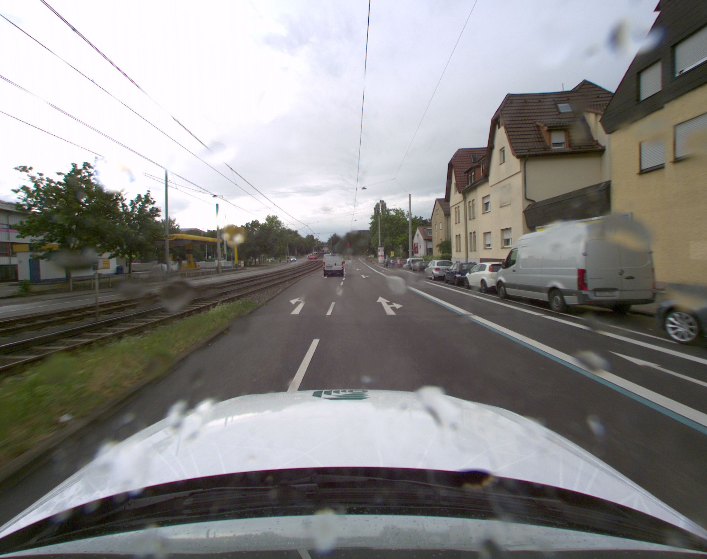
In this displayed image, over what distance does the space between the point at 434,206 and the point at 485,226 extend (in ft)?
99.0

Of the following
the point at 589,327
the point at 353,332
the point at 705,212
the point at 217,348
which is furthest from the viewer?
the point at 705,212

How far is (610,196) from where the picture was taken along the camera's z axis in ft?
51.6

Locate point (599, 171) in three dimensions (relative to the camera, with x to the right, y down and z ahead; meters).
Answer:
(16.20, -7.11, 22.93)

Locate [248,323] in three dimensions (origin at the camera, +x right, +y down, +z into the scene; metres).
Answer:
(-2.72, 1.10, 8.57)

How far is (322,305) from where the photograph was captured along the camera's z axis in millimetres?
12005

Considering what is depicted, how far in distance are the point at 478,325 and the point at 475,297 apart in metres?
6.20

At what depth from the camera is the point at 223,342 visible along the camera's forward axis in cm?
650

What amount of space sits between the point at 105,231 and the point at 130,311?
1767 centimetres

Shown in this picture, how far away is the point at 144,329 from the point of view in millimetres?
7991

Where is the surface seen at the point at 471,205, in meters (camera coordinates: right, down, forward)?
(12.02, -7.60, 35.09)

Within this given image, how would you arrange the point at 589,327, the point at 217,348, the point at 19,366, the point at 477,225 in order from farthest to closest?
1. the point at 477,225
2. the point at 589,327
3. the point at 217,348
4. the point at 19,366

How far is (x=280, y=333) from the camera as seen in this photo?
731 centimetres

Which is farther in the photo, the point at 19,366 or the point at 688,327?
the point at 688,327

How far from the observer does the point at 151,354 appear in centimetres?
496

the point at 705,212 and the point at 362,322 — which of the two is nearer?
the point at 362,322

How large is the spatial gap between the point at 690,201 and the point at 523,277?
233 inches

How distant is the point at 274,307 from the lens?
11.5 meters

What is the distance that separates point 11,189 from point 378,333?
27656mm

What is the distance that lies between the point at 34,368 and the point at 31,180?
25.8 meters

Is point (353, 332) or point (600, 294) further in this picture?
point (600, 294)

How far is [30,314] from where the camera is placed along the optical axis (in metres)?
12.4

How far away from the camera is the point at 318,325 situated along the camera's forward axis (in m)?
8.27
